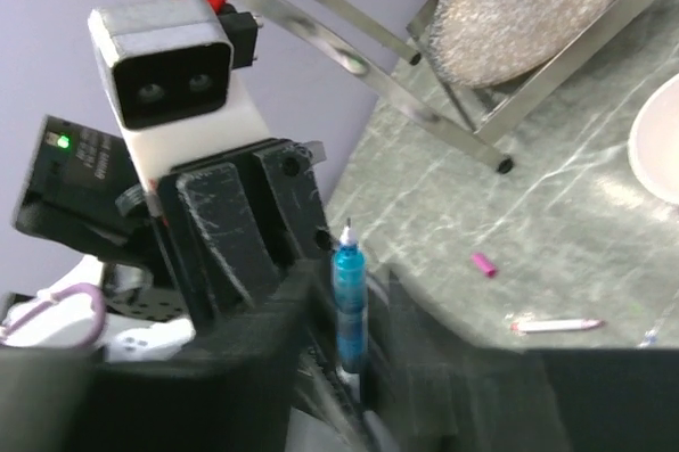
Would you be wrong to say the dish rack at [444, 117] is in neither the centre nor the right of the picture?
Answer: yes
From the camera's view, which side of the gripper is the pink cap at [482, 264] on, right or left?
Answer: right
